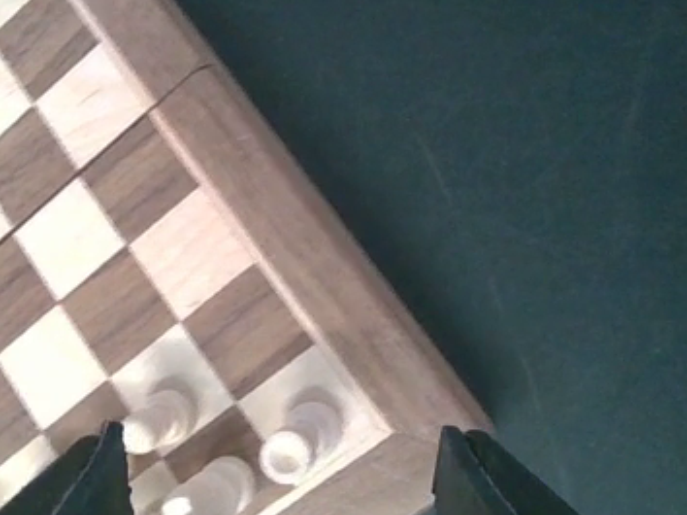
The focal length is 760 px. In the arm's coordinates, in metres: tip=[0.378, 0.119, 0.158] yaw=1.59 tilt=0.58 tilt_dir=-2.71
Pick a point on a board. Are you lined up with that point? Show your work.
Board: at (70, 224)
Going straight down, the gripper lands at: (392, 356)
Offset right in the image: about -0.102 m
Offset up in the image: about 0.040 m
Image right, in the arm's axes = (cos(yaw), sin(yaw)) = (cos(1.59), sin(1.59)) = (-0.019, 1.000)
Image up, in the arm's axes = (-sin(yaw), cos(yaw)) = (-1.000, -0.019)
Move = offset right * image right + offset up * image up = -0.102 * (-0.019, 1.000) + 0.040 * (-1.000, -0.019) = (-0.038, -0.103) m
Target = tip + move = (0.378, 0.119) + (-0.038, -0.103) = (0.340, 0.016) m
Distance to move = sqrt((-0.038)^2 + (-0.103)^2) = 0.110 m
Lined up (within 0.02 m)? 0.110 >= 0.02, so no
